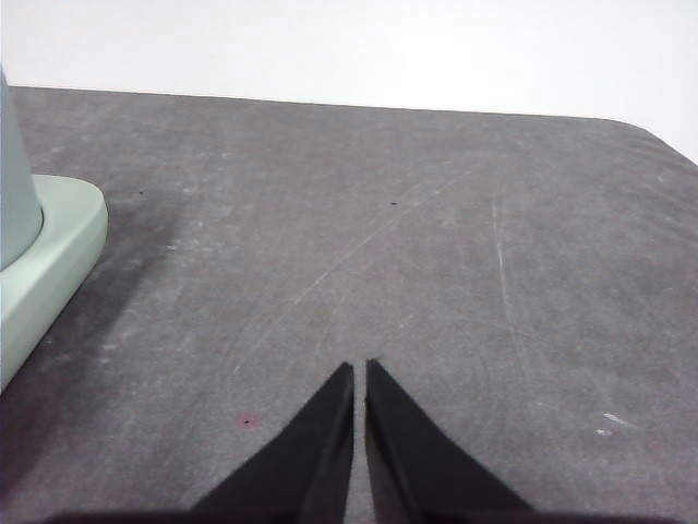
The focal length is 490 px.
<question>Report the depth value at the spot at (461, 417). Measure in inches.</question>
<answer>10.2</answer>
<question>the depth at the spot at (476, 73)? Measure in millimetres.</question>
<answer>669</answer>
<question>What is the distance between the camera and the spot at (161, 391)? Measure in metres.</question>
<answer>0.258</answer>
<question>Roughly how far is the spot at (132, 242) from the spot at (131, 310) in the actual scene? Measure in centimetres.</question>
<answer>8.1</answer>
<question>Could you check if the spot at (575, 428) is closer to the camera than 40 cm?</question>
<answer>Yes</answer>
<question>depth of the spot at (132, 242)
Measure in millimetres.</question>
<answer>370</answer>
